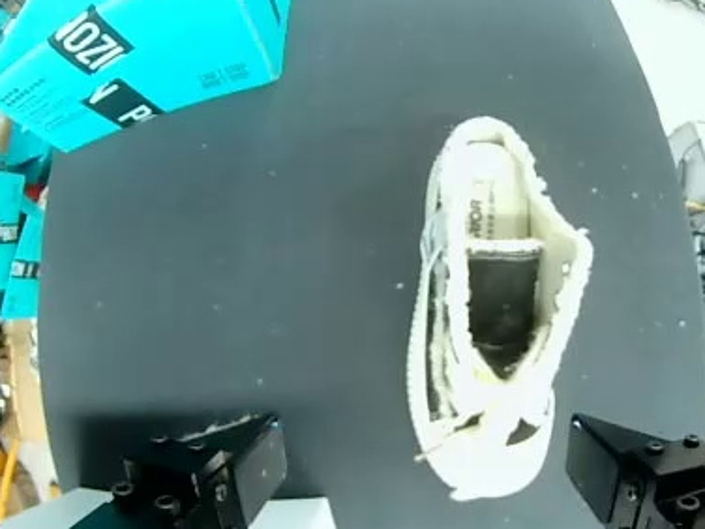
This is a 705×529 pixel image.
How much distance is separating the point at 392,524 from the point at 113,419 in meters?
0.27

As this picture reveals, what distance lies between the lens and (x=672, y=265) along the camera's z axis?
272mm

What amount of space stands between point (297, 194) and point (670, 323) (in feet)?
1.13

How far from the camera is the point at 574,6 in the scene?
1.090 ft

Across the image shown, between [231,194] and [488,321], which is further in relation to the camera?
[231,194]

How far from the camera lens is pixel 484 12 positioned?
338mm

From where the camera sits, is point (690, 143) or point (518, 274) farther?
point (690, 143)

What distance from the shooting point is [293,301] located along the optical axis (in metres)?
0.30

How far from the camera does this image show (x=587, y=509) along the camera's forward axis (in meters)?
0.24

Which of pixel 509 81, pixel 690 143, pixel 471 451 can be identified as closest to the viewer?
pixel 471 451

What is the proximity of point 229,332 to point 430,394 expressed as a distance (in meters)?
0.16

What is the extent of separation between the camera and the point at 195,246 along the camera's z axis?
0.32 metres

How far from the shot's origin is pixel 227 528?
68mm

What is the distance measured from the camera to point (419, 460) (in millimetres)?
271

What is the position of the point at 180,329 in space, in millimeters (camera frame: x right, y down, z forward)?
(-147, 52, 312)

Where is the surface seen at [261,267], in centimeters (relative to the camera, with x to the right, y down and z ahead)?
(-7.3, 0.2, 31.2)

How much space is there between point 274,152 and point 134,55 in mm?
158

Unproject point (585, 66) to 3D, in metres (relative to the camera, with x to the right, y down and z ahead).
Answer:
(0.226, -0.208, 0.316)

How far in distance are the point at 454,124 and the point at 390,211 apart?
0.10m

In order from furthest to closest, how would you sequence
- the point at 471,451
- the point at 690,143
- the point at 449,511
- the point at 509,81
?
the point at 690,143 > the point at 509,81 > the point at 449,511 > the point at 471,451

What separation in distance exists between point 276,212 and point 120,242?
162 mm

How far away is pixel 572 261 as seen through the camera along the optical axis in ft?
0.62

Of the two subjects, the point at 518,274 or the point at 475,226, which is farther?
the point at 475,226
